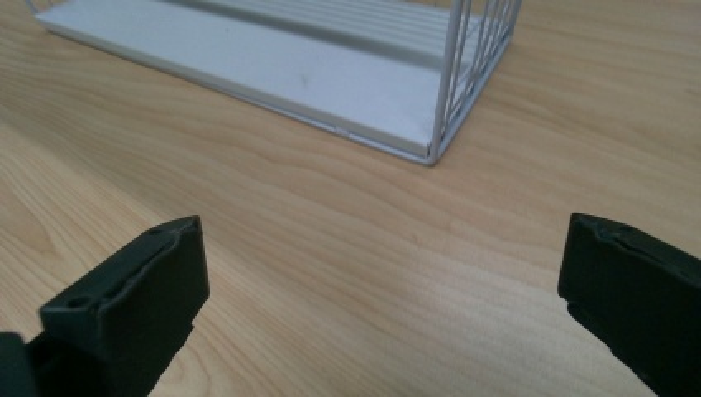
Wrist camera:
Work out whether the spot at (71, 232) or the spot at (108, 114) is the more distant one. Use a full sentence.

Of the spot at (71, 232) and the spot at (108, 114), the one sitting further away is the spot at (108, 114).

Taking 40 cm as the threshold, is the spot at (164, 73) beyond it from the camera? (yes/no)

no

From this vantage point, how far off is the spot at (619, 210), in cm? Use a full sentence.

Looking through the camera, the spot at (619, 210) is about 17 cm away.

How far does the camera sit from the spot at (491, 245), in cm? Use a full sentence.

The distance between the lens and the spot at (491, 245) is 16 cm.

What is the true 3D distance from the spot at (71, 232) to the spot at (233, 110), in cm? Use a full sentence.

The estimated distance from the spot at (233, 110) to the spot at (71, 232) is 11 cm.

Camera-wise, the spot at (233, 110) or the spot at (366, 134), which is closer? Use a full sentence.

In the depth comparison of the spot at (233, 110) and the spot at (366, 134), the closer one is the spot at (366, 134).

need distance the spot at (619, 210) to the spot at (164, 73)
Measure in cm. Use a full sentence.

The distance from the spot at (619, 210) to the spot at (164, 73) is 31 cm.

